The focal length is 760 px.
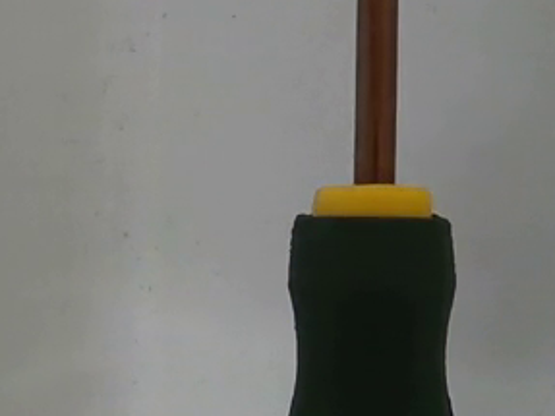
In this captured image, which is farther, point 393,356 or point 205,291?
point 205,291

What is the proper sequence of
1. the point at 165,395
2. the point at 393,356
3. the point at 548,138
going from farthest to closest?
the point at 165,395, the point at 548,138, the point at 393,356

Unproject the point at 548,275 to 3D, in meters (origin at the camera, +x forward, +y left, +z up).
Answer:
(0.133, -0.049, -0.012)

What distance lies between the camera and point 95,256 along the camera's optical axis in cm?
15.6

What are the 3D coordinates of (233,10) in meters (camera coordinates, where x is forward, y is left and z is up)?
(0.150, 0.008, 0.039)

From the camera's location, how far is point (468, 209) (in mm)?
138

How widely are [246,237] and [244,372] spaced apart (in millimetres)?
27

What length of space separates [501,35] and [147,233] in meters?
0.08

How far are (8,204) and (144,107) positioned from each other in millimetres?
32

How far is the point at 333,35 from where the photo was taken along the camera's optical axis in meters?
0.14

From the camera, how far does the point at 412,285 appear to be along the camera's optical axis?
7.8 centimetres

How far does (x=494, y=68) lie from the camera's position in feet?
0.45

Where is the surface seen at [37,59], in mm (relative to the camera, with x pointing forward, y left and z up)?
(146, 44, 28)

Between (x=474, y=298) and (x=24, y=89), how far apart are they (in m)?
0.09

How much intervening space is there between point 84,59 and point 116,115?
0.01 m

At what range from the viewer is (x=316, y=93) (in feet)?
0.48

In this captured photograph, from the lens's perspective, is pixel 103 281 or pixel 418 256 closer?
pixel 418 256

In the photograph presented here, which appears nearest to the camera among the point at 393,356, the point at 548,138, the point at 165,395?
the point at 393,356

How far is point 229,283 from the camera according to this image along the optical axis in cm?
15.1

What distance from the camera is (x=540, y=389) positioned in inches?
5.28

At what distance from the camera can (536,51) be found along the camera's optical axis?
0.438 ft

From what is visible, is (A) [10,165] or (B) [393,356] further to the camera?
(A) [10,165]

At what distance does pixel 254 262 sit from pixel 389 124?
69 millimetres
